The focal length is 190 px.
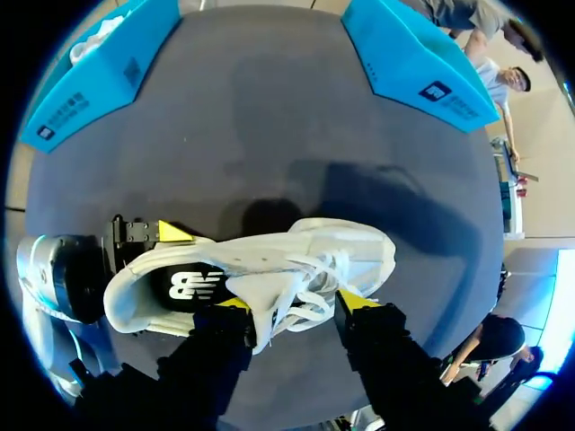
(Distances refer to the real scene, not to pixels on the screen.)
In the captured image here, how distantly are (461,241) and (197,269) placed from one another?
1.587ft

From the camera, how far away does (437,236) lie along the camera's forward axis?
0.933 feet

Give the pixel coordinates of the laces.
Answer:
(314, 292)

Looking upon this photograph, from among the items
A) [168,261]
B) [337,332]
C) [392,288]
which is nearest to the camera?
[168,261]

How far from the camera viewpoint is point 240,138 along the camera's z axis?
20.9 cm

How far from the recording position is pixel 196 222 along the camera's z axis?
0.20 meters

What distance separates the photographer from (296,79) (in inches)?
9.00

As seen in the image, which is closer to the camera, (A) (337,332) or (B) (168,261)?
(B) (168,261)

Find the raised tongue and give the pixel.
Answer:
(269, 310)

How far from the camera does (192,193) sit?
0.20 m

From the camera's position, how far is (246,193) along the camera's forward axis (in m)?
0.21

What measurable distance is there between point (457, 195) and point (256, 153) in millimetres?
413

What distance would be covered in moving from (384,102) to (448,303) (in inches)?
17.35

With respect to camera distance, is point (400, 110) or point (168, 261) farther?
point (400, 110)

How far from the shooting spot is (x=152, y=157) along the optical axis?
0.591 feet

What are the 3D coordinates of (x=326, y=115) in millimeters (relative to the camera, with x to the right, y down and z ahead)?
(37, -150, 237)

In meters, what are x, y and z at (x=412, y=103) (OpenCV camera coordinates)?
(0.222, -0.233, 0.272)

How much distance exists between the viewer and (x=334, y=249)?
0.14 meters

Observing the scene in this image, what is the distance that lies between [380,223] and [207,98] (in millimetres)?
302
